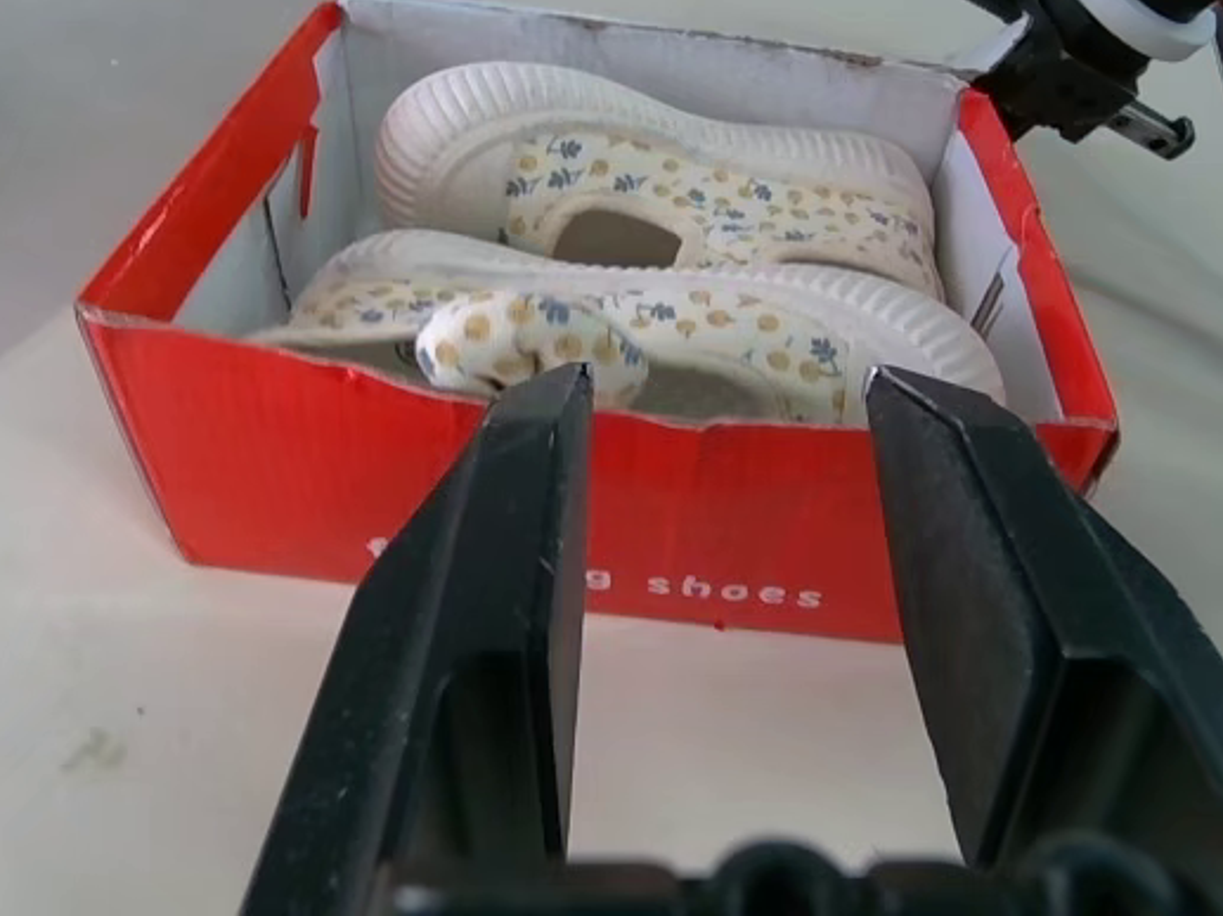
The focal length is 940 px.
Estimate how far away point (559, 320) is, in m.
0.17
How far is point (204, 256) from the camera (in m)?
0.20
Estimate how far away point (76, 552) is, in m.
0.21
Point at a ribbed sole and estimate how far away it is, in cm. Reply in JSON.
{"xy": [890, 318], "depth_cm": 20.1}
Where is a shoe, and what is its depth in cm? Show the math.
Position in the image: (545, 159)
Opposite edges: (381, 126), (933, 240)
Span in the image = √((933 - 381)² + (240 - 126)²) = 564 px
True span ≈ 15.7 cm
Distance from the camera = focal length × true span / span in the image = 940 × 15.7 / 564 = 26.2 cm
